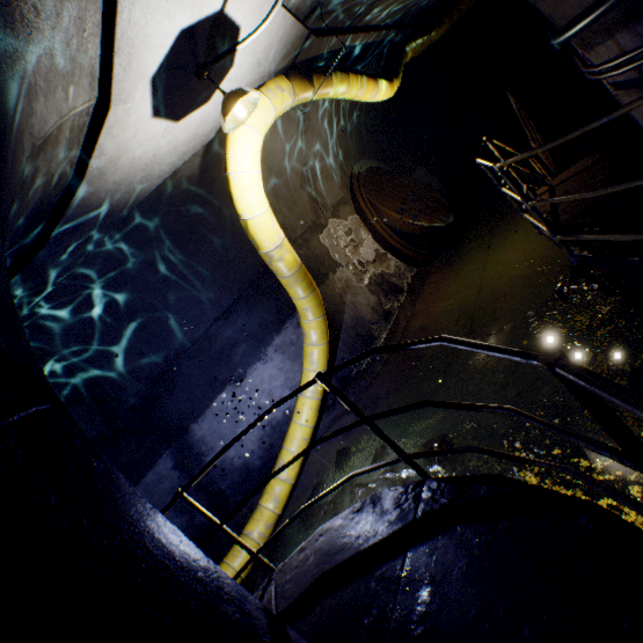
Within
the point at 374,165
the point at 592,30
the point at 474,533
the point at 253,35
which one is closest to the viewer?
the point at 474,533

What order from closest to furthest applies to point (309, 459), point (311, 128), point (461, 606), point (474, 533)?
1. point (461, 606)
2. point (474, 533)
3. point (309, 459)
4. point (311, 128)

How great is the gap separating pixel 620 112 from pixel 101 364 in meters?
6.51

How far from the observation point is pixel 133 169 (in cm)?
370

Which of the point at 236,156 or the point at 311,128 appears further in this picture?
the point at 311,128

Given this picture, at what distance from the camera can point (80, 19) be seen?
2120 millimetres

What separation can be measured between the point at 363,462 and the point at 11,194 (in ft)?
16.8

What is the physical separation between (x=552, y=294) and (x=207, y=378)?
212 inches

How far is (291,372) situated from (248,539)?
263 centimetres

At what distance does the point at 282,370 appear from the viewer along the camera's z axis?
658 centimetres

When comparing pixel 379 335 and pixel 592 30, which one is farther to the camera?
pixel 379 335

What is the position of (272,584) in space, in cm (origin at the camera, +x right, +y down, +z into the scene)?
(-46, 249, 353)

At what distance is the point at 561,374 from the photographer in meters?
1.04

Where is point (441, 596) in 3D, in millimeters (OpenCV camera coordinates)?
(706, 1609, 2189)

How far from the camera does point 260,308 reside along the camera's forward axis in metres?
6.41

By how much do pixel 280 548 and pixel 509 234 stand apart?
7.70 metres

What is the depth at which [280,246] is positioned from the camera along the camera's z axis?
4.87 metres

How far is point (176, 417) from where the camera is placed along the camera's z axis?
634 centimetres

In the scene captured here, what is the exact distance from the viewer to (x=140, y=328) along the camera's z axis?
5797 mm

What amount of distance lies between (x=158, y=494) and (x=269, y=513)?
1.95m

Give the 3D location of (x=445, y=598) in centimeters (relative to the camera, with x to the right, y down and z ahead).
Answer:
(72, 160, 216)

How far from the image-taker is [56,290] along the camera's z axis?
4.55 m

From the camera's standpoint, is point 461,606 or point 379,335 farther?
point 379,335
